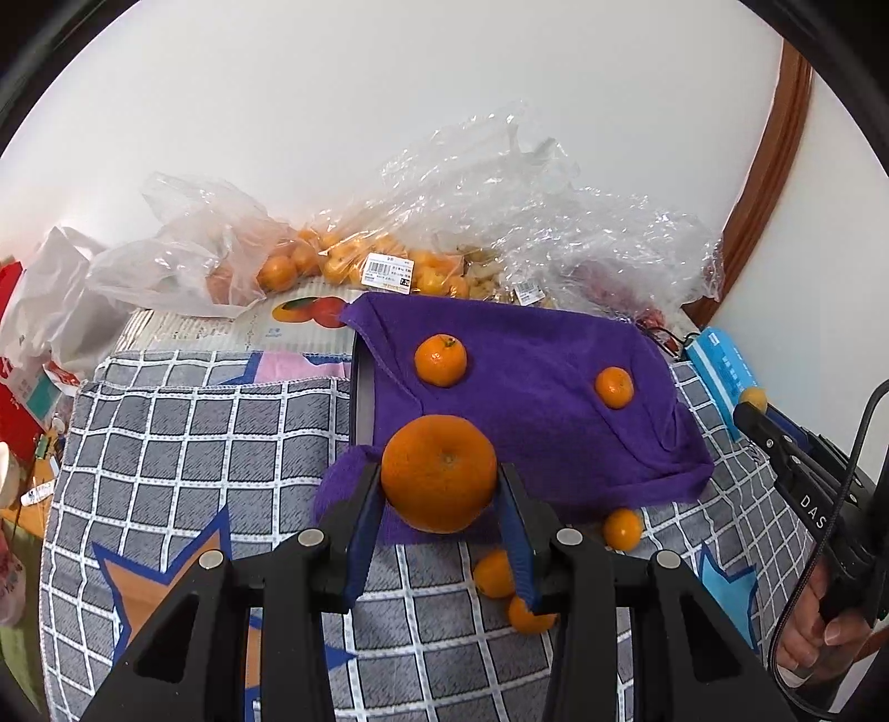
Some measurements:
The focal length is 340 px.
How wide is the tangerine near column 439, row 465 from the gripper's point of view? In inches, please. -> 1.5 in.
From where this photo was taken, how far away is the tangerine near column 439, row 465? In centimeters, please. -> 10.1 cm.
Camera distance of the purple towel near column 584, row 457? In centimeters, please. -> 27.2 cm.
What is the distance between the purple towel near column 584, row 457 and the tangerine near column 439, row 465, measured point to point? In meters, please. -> 0.215 m.
